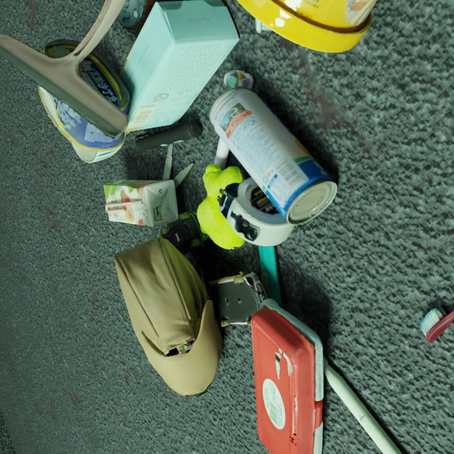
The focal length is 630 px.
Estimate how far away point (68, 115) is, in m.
0.647
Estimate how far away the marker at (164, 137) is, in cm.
74.9
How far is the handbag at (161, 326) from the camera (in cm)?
72.9
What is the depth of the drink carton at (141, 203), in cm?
80.5
